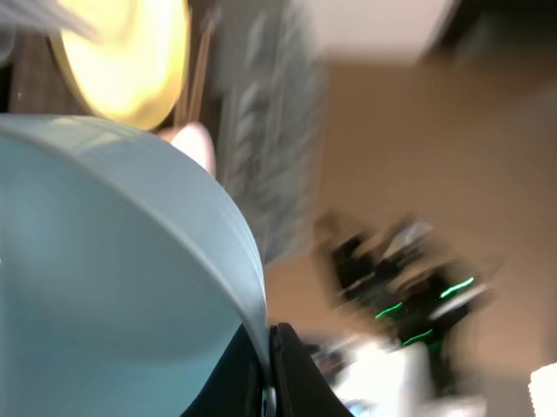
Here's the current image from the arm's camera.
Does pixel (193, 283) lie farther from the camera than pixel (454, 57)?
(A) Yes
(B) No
B
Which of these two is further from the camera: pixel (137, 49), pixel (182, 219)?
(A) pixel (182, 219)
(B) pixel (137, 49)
B
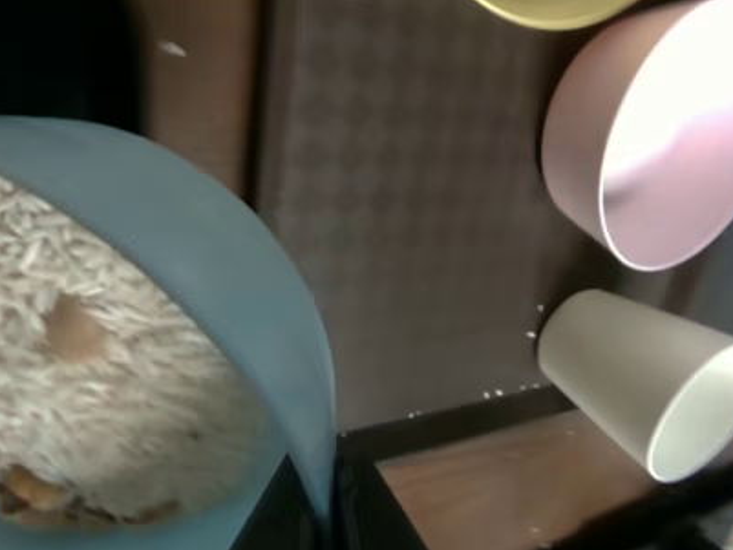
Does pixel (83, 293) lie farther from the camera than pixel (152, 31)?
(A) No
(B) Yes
A
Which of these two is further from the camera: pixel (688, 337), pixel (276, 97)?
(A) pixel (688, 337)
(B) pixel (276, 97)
A
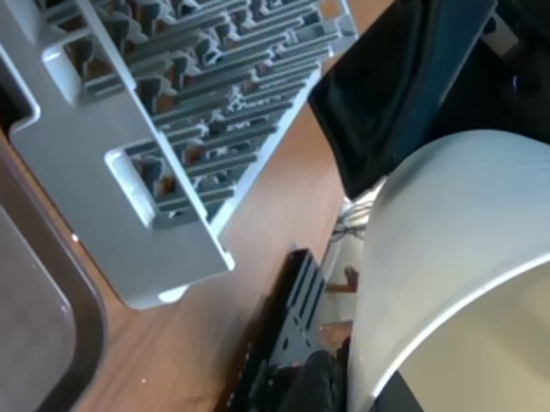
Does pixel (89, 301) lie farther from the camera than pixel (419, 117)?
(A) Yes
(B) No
A
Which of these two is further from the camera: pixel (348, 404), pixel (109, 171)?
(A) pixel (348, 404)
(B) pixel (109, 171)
B
